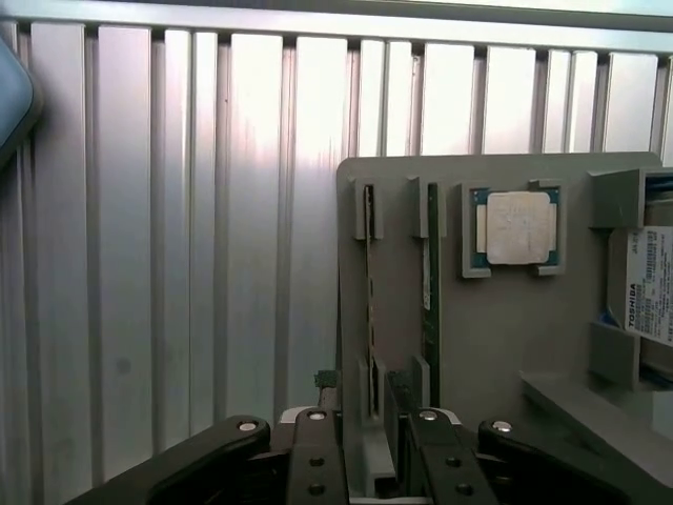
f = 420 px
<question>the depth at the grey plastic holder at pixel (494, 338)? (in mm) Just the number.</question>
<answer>264</answer>
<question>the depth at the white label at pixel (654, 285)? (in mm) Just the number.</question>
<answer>220</answer>
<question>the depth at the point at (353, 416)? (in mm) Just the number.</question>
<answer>264</answer>
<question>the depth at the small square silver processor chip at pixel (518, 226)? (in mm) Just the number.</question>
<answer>245</answer>
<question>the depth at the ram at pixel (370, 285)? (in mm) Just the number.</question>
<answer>238</answer>
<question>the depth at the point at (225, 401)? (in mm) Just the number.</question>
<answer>268</answer>
